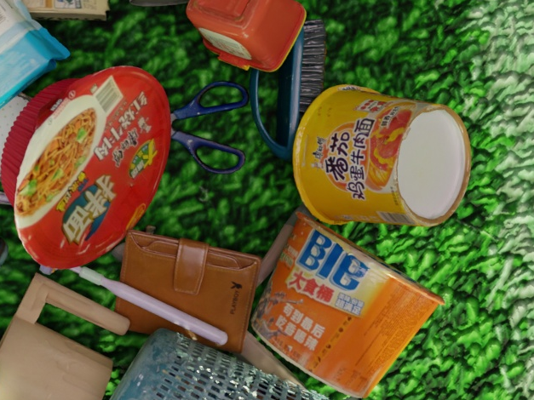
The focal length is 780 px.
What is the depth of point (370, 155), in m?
0.665
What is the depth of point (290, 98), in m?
0.741
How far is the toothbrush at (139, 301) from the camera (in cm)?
73.3
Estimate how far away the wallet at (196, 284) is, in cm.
74.8
